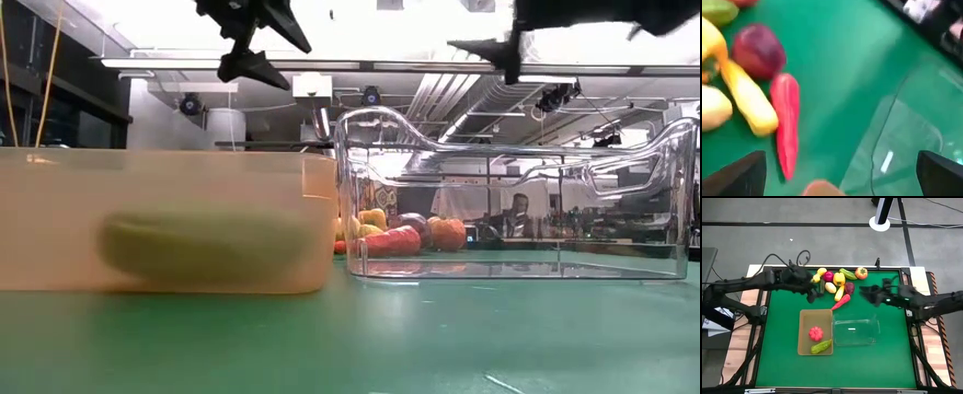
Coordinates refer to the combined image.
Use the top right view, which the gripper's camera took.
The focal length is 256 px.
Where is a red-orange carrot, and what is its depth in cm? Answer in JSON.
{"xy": [787, 121], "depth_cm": 34.6}
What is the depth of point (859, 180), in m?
0.383
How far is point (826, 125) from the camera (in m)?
0.399
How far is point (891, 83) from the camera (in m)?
0.488
